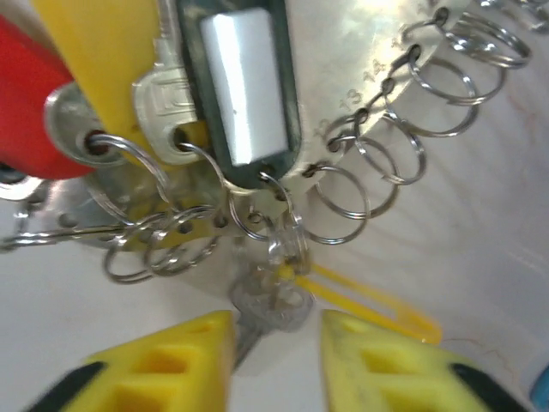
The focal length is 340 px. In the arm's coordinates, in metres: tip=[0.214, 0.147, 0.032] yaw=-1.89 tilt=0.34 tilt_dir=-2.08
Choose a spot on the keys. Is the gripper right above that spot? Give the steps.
Keys: pixel (167, 95)
Going straight down, the gripper lands at: (259, 283)
Gap right in the image ≈ -0.019 m
Gap up in the image ≈ 0.062 m
Image right, in the arm's axes = (cos(yaw), sin(yaw)) = (cos(-1.89), sin(-1.89)) = (-0.314, -0.949)
Image up, in the arm's axes = (-sin(yaw), cos(yaw)) = (0.949, -0.314)
Move = gap right × image right + gap up × image up = -0.019 × (-0.314, -0.949) + 0.062 × (0.949, -0.314) = (0.065, -0.001) m
Target = tip + move = (0.214, 0.147) + (0.065, -0.001) = (0.279, 0.146) m
Distance to move = √(0.065² + (-0.001)²) = 0.065 m
Lined up (within 0.02 m)? 0.065 ≥ 0.02, so no
